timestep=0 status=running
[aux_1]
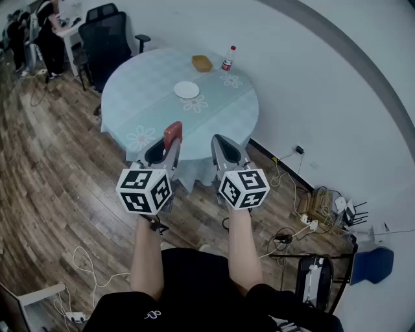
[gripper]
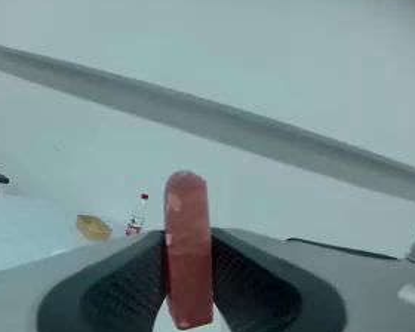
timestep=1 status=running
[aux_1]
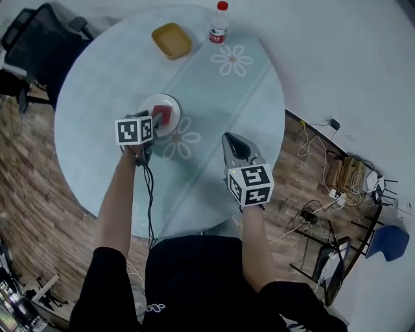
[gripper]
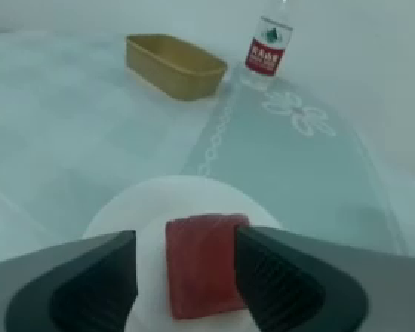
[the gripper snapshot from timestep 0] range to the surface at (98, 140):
114.8 centimeters.
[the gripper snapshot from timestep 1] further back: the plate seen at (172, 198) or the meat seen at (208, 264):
The plate.
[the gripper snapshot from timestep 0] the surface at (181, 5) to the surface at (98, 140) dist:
90.1 centimeters.
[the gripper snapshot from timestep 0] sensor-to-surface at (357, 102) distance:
103.9 centimeters.
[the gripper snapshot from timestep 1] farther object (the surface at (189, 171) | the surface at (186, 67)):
The surface at (186, 67).
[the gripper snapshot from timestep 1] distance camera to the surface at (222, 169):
23.2 centimeters.
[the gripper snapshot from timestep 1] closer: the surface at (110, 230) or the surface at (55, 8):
The surface at (110, 230).
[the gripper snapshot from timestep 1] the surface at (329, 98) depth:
61.0 centimeters.
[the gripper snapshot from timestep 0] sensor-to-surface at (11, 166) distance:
112.2 centimeters.
